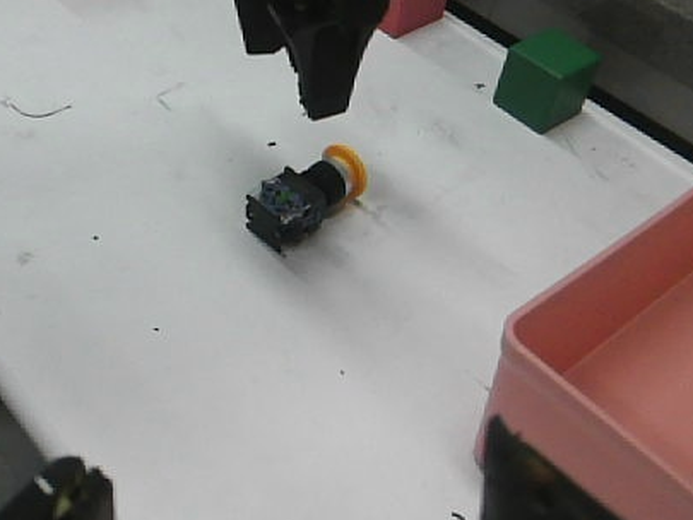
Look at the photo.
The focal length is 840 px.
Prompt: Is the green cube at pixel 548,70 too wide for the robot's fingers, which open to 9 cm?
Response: no

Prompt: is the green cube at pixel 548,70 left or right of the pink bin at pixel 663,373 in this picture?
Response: left

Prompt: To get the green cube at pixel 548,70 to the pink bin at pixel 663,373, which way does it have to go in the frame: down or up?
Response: down

